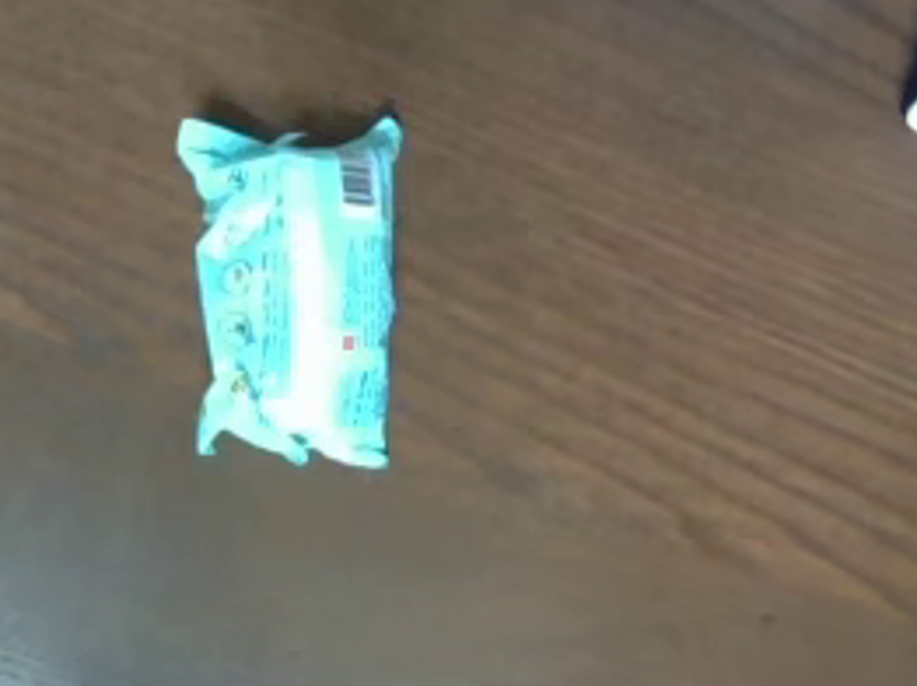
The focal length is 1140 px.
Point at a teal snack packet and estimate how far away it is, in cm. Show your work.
Pixel: (292, 250)
Edges: (290, 134), (290, 460)
Span in the image = 460 − 134 = 326 px
Actual span ≈ 11.4 cm
Distance = focal length × actual span / span in the image = 1140 × 11.4 / 326 = 39.9 cm
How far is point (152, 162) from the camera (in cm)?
41.9
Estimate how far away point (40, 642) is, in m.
0.421
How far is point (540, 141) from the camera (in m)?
0.432
